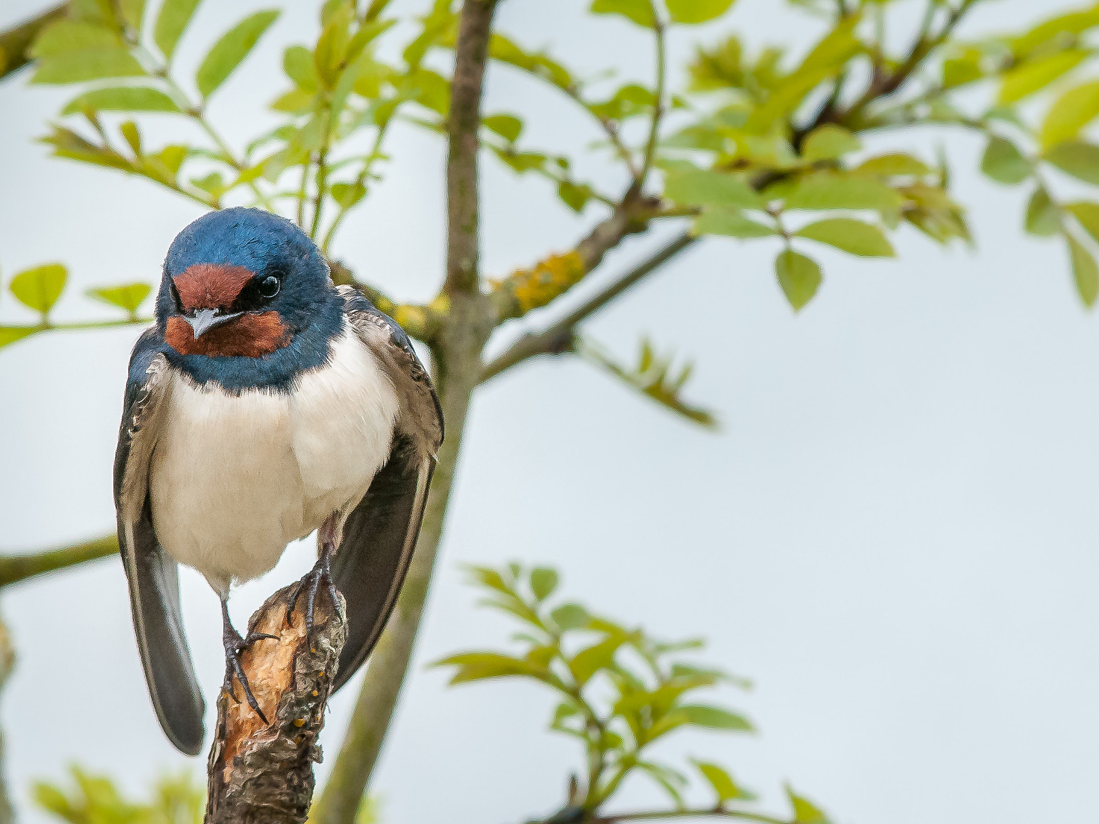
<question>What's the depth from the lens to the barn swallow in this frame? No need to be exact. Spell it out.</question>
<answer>forty-five centimetres</answer>
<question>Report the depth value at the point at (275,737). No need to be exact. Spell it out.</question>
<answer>forty-three centimetres</answer>
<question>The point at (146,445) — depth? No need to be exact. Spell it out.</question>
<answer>forty-seven centimetres</answer>
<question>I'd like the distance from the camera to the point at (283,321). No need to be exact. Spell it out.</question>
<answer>forty-five centimetres</answer>
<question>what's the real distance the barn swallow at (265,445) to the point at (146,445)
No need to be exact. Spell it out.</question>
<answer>four centimetres</answer>
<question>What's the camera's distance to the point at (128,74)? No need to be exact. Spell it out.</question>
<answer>forty-six centimetres</answer>
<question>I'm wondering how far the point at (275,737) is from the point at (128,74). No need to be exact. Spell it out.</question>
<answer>seventeen centimetres</answer>
